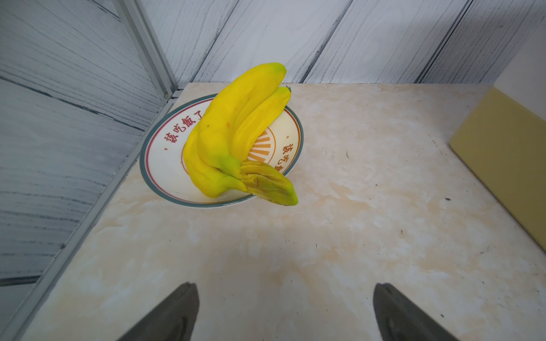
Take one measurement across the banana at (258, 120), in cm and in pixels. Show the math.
Real size ~ 3.0 cm
Endpoints: (249, 113), (267, 127)
Size in pixels = sqrt((267 - 249)**2 + (127 - 113)**2) = 23 px
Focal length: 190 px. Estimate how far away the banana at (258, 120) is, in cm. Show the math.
Distance from the camera = focal length * real size / size in pixels = 190 * 3.0 / 23 = 24.8 cm
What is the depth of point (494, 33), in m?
0.312
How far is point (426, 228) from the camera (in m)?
0.192
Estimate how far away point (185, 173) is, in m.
0.229
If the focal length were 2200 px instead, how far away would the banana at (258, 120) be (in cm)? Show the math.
Distance from the camera = focal length * real size / size in pixels = 2200 * 3.0 / 23 = 287.0 cm
